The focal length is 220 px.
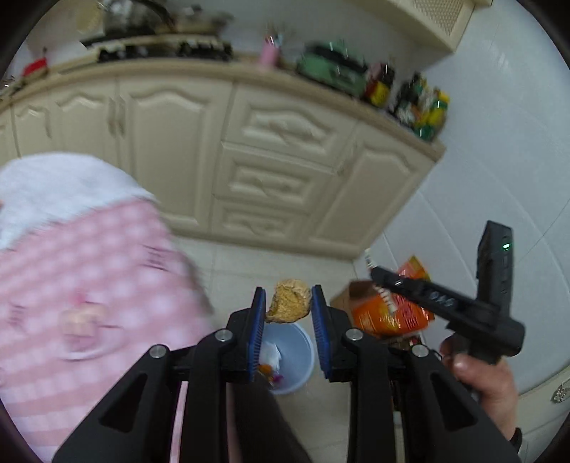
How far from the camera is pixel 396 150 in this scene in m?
0.699

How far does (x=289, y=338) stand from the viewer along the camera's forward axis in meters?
0.682

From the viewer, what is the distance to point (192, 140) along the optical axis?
62.1 cm

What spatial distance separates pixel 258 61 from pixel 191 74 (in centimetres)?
46.4

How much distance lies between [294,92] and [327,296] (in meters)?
0.913

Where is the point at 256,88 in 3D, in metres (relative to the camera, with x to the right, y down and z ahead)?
(-0.087, -0.430, 0.520)

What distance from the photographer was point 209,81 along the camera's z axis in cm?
48.3

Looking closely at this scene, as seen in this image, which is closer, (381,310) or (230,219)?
(381,310)

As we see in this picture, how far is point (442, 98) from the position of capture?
0.563 m

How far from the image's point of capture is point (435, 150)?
0.684m

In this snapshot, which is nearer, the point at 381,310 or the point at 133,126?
the point at 133,126

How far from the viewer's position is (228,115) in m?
0.575

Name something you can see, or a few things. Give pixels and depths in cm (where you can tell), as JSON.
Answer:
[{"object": "white tiled wall", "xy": [499, 142]}, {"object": "brown crumbly food scrap", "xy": [288, 301], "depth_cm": 11.3}, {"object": "pale blue bin", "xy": [296, 360], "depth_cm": 65.8}, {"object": "pink checked cloth", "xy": [89, 285]}, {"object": "orange carton box", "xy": [392, 310]}]

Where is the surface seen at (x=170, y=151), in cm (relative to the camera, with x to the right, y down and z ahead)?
(-40.0, -29.8, 63.8)

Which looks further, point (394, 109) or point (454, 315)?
point (394, 109)

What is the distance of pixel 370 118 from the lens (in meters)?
0.604

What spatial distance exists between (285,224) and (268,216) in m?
0.090

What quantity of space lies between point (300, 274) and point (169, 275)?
98.5 centimetres
